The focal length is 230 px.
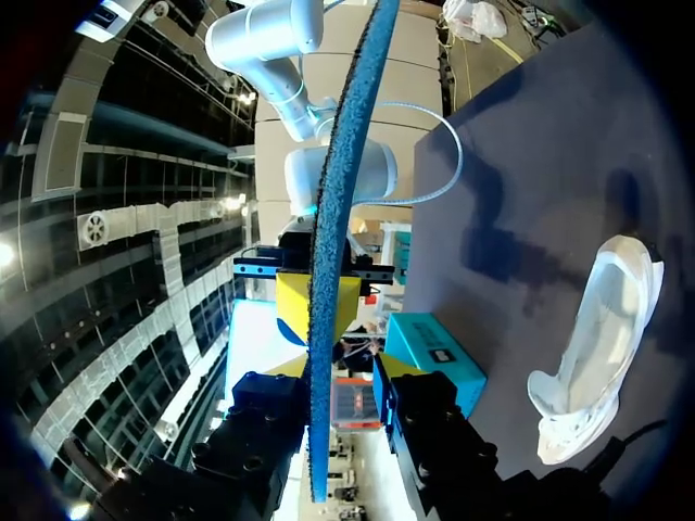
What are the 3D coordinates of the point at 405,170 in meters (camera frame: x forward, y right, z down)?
(2.011, 0.574, -0.906)

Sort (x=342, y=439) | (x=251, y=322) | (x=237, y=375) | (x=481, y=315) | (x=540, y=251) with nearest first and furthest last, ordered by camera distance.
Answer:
1. (x=540, y=251)
2. (x=481, y=315)
3. (x=237, y=375)
4. (x=251, y=322)
5. (x=342, y=439)

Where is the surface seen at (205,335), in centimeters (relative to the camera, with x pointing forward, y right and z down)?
(537.4, -391.5, 196.7)

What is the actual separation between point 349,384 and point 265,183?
2.73 metres

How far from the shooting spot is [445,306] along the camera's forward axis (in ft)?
2.02

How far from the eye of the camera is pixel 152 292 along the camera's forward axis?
3.71m

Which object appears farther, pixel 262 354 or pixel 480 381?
pixel 262 354

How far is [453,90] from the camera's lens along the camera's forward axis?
5.340ft

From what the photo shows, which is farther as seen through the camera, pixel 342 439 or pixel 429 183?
pixel 342 439

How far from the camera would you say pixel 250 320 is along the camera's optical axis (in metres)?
1.51

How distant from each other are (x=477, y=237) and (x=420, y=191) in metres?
0.43

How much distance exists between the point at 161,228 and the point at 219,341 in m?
3.89

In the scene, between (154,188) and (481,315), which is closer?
(481,315)

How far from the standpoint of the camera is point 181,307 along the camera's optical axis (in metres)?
4.27

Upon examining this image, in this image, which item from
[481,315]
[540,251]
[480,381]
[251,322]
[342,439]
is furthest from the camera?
[342,439]

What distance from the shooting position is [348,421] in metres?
2.52

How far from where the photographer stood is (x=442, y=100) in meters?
1.75

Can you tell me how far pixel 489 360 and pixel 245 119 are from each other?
8.70 meters

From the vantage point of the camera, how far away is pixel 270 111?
163.9 cm

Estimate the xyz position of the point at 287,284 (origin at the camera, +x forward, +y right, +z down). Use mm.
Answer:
(112, -29, 10)

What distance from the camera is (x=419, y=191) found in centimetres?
85.7

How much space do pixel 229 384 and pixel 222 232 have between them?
6.19 m

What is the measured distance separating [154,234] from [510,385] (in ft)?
17.84
